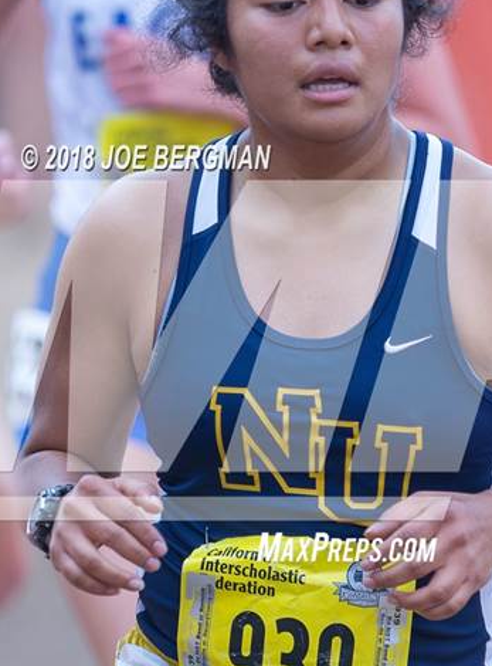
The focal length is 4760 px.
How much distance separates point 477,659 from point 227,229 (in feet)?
1.83

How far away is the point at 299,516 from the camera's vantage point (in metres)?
5.10

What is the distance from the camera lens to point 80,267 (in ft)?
17.7

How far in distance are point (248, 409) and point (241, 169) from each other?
0.46m

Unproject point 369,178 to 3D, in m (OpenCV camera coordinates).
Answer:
(0.14, -0.17, 5.31)

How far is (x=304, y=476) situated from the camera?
16.7 feet

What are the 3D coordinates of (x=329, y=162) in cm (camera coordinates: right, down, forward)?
(9, -19, 530)

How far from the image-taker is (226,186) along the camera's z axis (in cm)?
538

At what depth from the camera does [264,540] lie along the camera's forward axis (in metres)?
5.12

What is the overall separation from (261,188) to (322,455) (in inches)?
16.9

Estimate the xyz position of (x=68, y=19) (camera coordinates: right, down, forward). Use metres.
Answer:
(-0.31, -0.55, 8.38)

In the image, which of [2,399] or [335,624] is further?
[2,399]

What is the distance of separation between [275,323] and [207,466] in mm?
181

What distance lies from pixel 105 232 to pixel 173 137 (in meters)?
2.62

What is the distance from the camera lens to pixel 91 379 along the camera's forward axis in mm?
5392

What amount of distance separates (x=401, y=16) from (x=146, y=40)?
2246 mm

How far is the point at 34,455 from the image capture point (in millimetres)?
5467

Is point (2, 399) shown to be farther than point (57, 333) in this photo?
Yes

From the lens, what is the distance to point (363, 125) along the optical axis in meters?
5.16

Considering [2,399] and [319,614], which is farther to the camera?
[2,399]

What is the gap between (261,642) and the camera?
5.15 m
